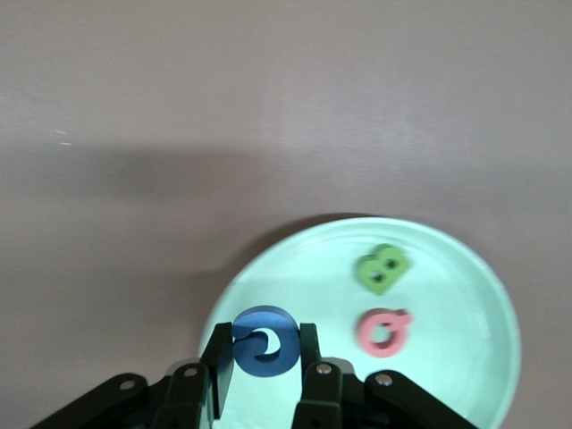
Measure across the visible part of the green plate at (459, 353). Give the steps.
Real size ≈ 17.5 cm
Opposite edges: (244, 268), (520, 346)
Size in pixels = √((520 - 244)² + (346 - 268)²) = 287 px
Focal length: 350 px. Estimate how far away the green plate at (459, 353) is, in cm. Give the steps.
Distance from the camera = focal length · real size / size in pixels = 350 · 17.5 / 287 = 21.3 cm
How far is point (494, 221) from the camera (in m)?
0.225
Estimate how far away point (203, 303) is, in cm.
22.3
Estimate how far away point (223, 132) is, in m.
0.207
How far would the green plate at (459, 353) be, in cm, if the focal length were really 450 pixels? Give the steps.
Distance from the camera = focal length · real size / size in pixels = 450 · 17.5 / 287 = 27.4 cm
